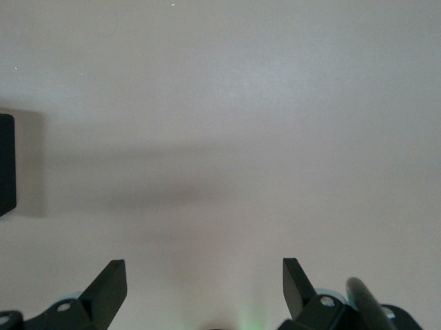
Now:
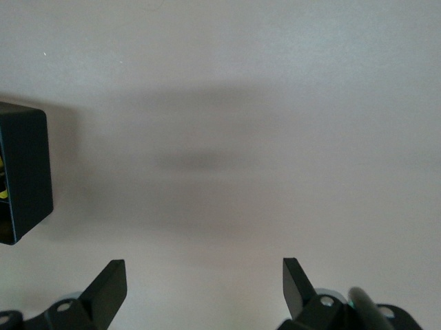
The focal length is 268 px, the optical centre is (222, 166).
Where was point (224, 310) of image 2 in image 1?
[178, 284]
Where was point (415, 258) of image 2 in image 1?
[318, 214]
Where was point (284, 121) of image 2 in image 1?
[210, 114]
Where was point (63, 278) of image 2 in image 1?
[22, 276]
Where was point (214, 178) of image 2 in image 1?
[161, 163]
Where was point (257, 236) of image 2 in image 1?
[199, 209]
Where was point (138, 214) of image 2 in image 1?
[97, 201]
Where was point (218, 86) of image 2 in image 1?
[160, 90]
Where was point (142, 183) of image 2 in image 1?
[100, 172]
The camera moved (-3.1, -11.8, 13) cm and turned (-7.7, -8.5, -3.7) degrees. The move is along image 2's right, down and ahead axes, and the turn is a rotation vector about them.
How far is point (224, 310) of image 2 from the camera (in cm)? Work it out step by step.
Same point in image 1: (178, 284)
Lens distortion: small
Corrected for the turn = (178, 284) rotated by (7.7, 8.5, 3.7) degrees = (213, 240)
Disparity in y = 240 − 310 = -70 px
Pixels from centre = 240 − 166 = 74 px
Depth = (focal length × move down − pixels from centre × move ahead) / disparity = (268 × (-11.8) − 74 × 13) / (-70) = (-3162.4 − 962) / (-70) = -4124.4 / (-70) = 58.9 cm
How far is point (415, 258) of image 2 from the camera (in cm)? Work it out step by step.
Same point in image 1: (318, 214)
Lens distortion: small
Corrected for the turn = (318, 214) rotated by (7.7, 8.5, 3.7) degrees = (361, 187)
Disparity in y = 187 − 258 = -71 px
Pixels from centre = 187 − 166 = 21 px
Depth = (focal length × move down − pixels from centre × move ahead) / disparity = (268 × (-11.8) − 21 × 13) / (-71) = (-3162.4 − 273) / (-71) = -3435.4 / (-71) = 48.4 cm
